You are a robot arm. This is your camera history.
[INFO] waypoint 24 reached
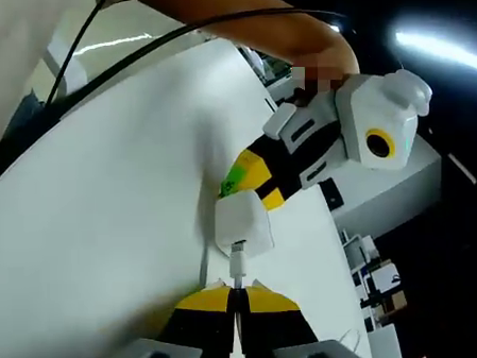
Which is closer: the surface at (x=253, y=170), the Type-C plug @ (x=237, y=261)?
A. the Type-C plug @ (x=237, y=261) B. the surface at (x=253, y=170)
A. the Type-C plug @ (x=237, y=261)
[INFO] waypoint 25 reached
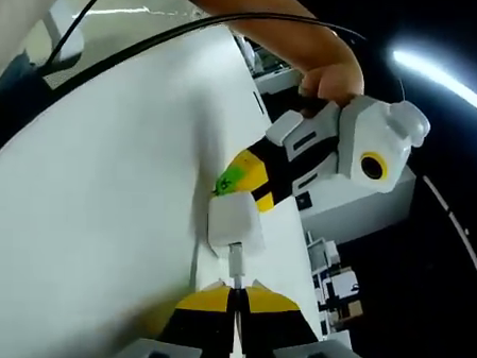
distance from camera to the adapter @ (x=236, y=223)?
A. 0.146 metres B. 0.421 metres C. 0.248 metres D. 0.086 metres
A. 0.146 metres
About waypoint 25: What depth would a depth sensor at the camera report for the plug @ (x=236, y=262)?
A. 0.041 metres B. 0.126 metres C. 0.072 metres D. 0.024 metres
B. 0.126 metres
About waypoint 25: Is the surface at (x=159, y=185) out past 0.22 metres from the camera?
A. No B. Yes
A. No
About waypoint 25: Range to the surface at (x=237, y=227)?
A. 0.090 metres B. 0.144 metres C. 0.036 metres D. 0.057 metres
B. 0.144 metres
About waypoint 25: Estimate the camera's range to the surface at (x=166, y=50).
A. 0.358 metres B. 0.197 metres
B. 0.197 metres
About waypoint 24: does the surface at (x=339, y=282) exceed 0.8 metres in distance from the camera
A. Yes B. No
B. No
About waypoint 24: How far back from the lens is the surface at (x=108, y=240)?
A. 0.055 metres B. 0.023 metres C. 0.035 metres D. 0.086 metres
D. 0.086 metres
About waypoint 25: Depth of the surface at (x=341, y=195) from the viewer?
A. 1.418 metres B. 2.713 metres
B. 2.713 metres
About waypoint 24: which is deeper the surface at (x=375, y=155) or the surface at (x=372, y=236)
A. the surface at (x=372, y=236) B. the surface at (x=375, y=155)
A. the surface at (x=372, y=236)
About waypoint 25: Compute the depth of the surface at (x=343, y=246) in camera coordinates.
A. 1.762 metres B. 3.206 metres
B. 3.206 metres
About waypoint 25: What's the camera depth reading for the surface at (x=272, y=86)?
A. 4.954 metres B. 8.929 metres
A. 4.954 metres
